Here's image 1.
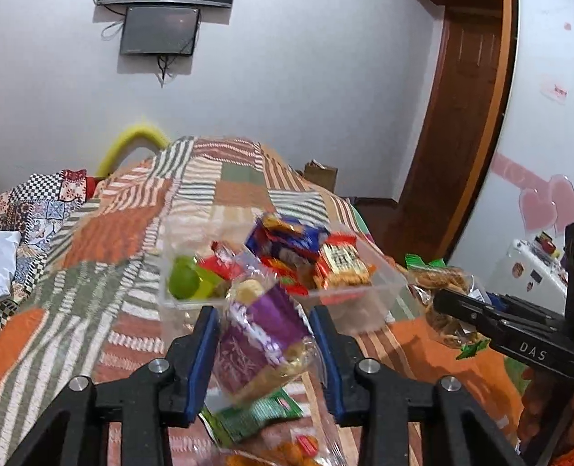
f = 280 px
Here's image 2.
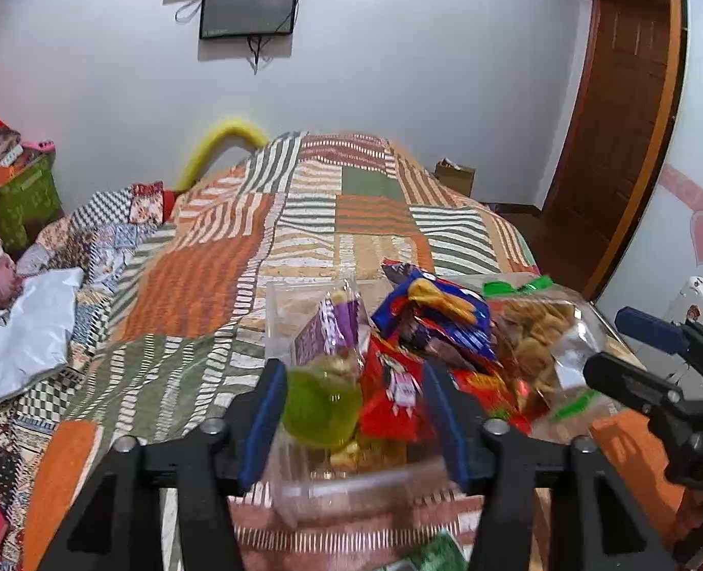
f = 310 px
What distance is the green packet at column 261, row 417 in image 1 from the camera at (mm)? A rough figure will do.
180 mm
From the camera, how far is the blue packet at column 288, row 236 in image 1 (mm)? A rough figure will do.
248 mm
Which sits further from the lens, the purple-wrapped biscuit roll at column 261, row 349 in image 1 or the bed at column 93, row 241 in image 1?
The bed
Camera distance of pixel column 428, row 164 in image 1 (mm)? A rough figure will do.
2039 mm
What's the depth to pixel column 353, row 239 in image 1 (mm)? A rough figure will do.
359 mm
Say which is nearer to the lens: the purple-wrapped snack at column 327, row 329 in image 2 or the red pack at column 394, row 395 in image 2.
The red pack
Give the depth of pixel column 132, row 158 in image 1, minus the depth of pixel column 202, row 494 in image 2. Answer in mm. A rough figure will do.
1314 mm
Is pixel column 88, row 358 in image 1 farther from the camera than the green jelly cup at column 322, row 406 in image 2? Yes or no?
Yes
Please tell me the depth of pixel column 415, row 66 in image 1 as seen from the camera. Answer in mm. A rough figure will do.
1799 mm
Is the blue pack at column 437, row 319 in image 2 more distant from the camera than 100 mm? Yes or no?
Yes
